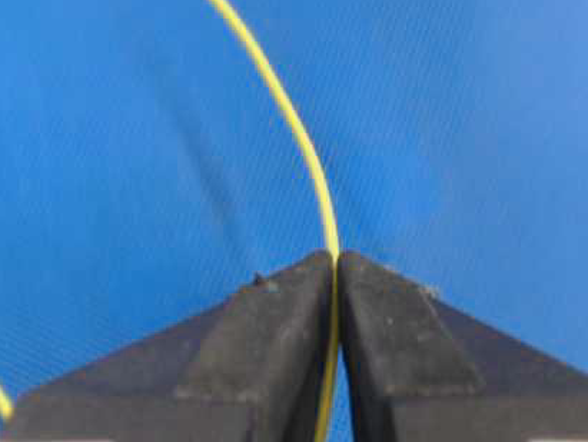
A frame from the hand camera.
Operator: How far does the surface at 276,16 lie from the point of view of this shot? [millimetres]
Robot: 220
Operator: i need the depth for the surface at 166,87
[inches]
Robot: 8.4
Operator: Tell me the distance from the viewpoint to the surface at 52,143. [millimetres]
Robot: 209
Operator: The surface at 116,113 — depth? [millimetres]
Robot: 211
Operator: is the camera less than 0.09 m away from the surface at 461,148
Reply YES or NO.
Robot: NO
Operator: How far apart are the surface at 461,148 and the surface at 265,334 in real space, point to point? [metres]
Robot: 0.125
